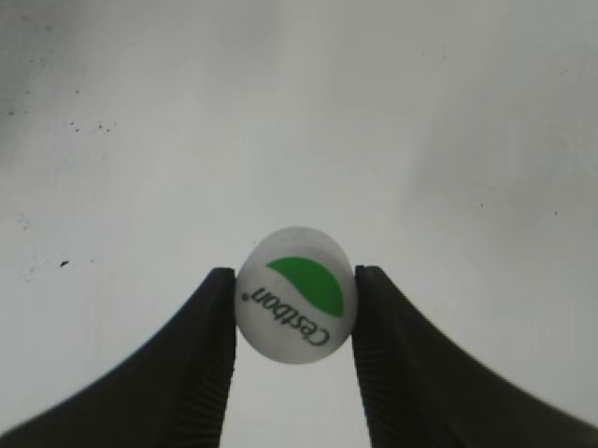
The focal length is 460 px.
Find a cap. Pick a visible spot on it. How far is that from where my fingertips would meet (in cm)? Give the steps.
Where the fingertips would meet: at (296, 303), depth ≈ 12.1 cm
Cap: at (294, 295), depth ≈ 10.6 cm
Ahead = object depth - fingertip depth = 10.6 - 12.1 = -1.5 cm
Right of the fingertips ≈ 0.0 cm
Down from the fingertips ≈ -0.5 cm
Straight-line distance = √(ahead² + right² + down²) = √((-1.5)² + 0.0² + (-0.5)²) = 1.6 cm
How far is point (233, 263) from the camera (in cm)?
18.3
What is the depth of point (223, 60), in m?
0.169
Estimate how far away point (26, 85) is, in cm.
17.4
